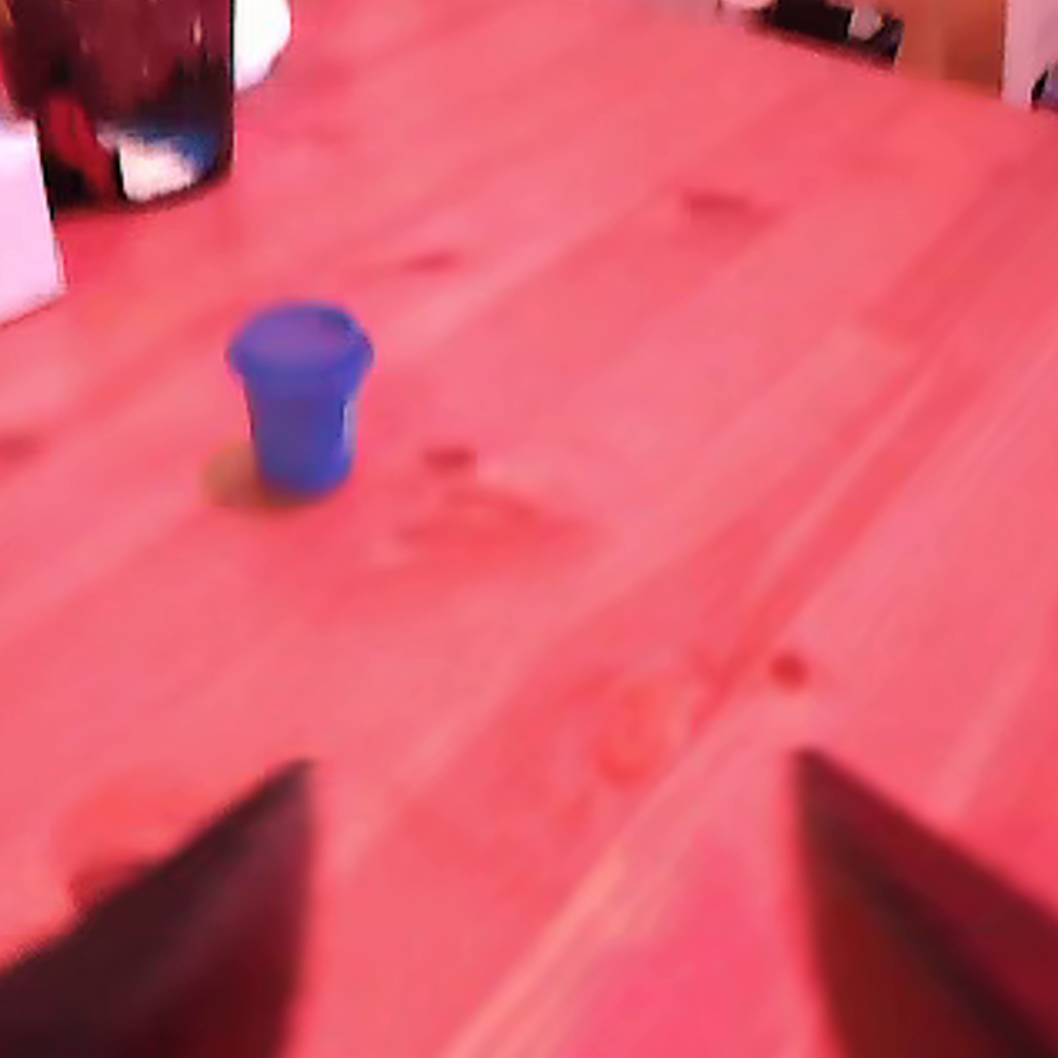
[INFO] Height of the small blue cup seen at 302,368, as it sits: 4.2 centimetres
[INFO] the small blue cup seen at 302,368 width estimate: 2.9 centimetres
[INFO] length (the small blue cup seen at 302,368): 4.6 centimetres
